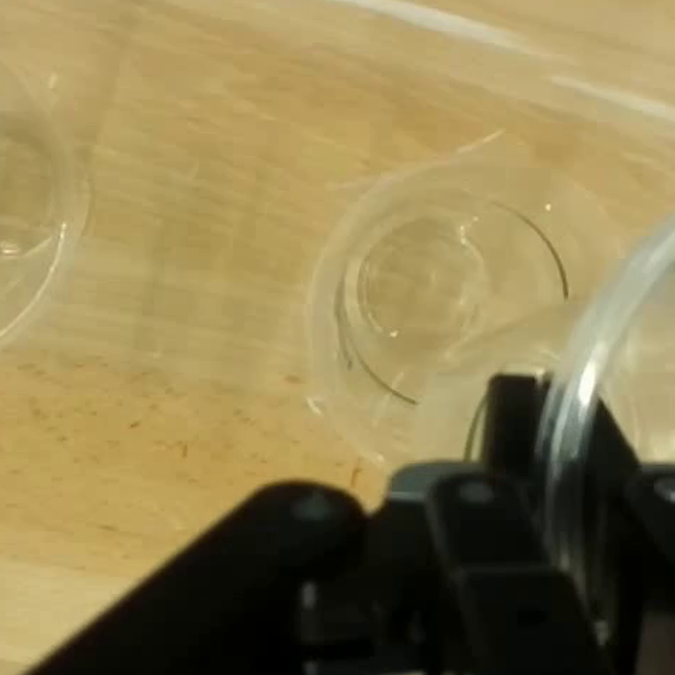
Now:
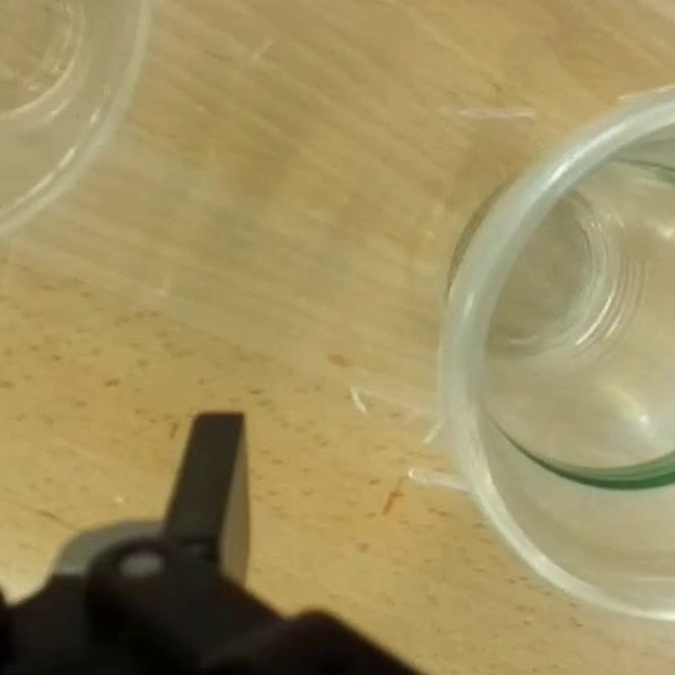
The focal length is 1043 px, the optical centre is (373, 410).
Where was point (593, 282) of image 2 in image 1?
[471, 287]
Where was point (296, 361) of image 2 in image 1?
[262, 386]
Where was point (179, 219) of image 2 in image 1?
[159, 301]
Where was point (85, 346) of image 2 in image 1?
[112, 402]
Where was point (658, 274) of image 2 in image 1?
[520, 273]
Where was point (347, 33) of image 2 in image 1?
[250, 149]
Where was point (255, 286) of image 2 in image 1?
[222, 337]
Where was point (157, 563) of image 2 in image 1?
on the gripper
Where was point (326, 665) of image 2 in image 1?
on the gripper
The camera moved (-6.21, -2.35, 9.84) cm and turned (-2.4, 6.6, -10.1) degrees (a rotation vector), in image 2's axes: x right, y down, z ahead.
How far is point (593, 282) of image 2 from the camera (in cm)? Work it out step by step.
In image 1: (471, 287)
Lens distortion: small
Without the rotation = (471, 287) rotated by (2.4, -6.6, 10.1) degrees = (375, 252)
Shift in x = 375 − 593 = -218 px
Pixels from centre = 375 − 373 = 2 px
Depth = (focal length × move right − pixels from centre × move ahead) ÷ shift = (1043 × (-6.21) − 2 × 9.84) ÷ (-218) = (-6477.03 − 19.68) ÷ (-218) = -6496.71 ÷ (-218) = 29.8 cm
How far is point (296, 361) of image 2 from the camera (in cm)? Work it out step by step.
In image 1: (262, 386)
Lens distortion: small
Without the rotation = (262, 386) rotated by (2.4, -6.6, 10.1) degrees = (149, 311)
Shift in x = 149 − 296 = -147 px
Pixels from centre = 149 − 373 = -224 px
Depth = (focal length × move right − pixels from centre × move ahead) ÷ shift = (1043 × (-6.21) − (-224) × 9.84) ÷ (-147) = (-6477.03 − (-2204.16)) ÷ (-147) = -4272.87 ÷ (-147) = 29.1 cm
